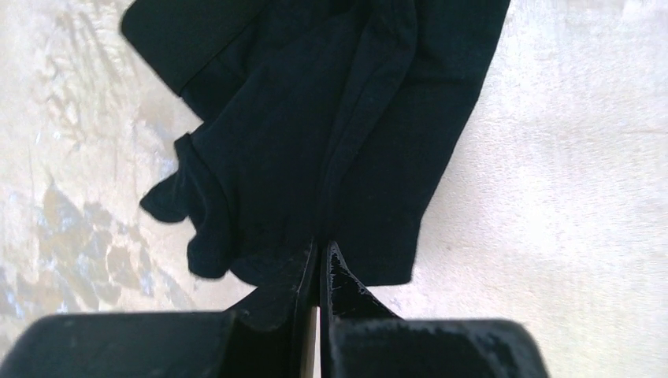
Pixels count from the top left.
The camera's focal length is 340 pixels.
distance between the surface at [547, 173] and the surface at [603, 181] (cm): 2.8
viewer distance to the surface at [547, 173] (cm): 17.4
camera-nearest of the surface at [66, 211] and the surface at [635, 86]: surface at [635, 86]
